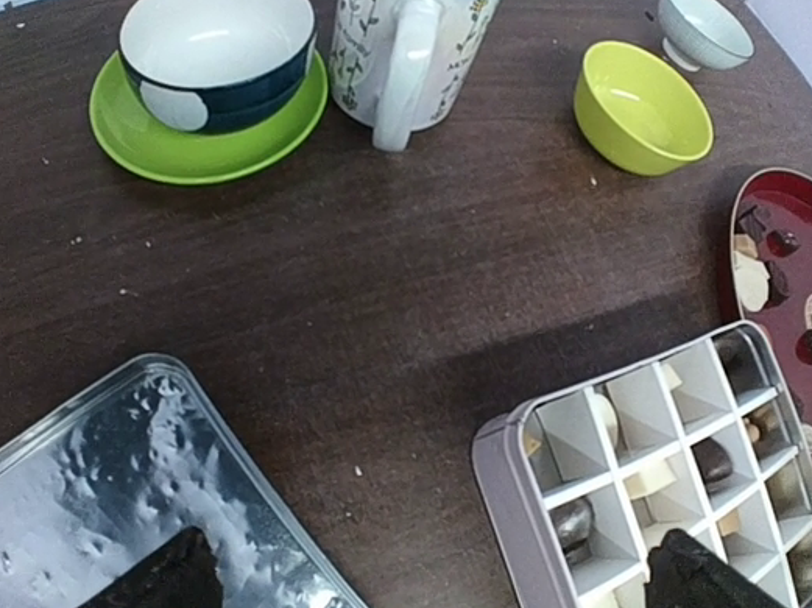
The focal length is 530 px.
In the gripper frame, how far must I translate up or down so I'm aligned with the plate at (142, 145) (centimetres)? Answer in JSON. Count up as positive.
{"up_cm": 5.6}
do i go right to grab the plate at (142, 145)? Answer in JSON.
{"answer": false}
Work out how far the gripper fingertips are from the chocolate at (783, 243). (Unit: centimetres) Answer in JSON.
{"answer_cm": 43.3}
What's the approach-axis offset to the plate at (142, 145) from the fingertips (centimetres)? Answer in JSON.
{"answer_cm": 21.4}
